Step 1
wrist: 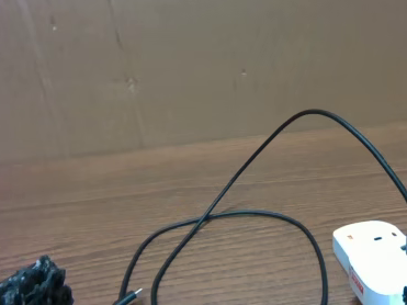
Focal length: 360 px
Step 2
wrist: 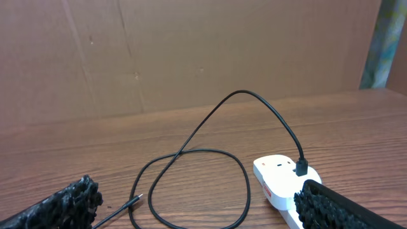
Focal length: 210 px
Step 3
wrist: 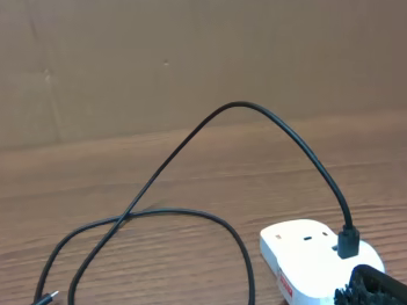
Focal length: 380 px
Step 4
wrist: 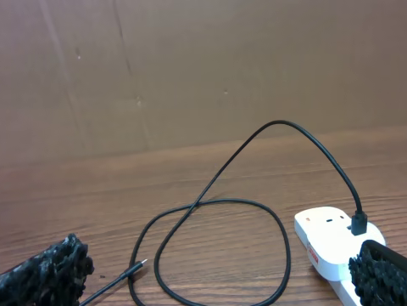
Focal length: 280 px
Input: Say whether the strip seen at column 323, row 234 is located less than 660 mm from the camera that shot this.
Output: yes
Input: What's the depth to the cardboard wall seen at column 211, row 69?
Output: The depth is 577 mm.
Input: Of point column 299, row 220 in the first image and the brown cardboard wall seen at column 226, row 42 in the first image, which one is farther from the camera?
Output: It would be the brown cardboard wall seen at column 226, row 42 in the first image.
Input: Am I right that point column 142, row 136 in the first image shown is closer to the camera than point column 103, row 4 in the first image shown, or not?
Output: no
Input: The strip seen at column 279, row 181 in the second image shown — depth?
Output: The strip seen at column 279, row 181 in the second image shown sits about 261 mm away.
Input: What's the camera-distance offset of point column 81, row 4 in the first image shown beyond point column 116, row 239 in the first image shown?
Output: Point column 81, row 4 in the first image shown is 145 mm farther back.
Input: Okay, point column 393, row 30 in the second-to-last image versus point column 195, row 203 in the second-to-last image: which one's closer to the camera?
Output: Going with point column 195, row 203 in the second-to-last image.
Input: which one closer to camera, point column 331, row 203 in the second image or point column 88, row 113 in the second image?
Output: Going with point column 331, row 203 in the second image.
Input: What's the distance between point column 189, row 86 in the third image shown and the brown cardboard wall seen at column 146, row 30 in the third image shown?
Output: That's roughly 111 mm.
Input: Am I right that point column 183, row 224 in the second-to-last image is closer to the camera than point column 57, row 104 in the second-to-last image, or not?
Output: yes
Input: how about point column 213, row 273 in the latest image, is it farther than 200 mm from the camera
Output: yes
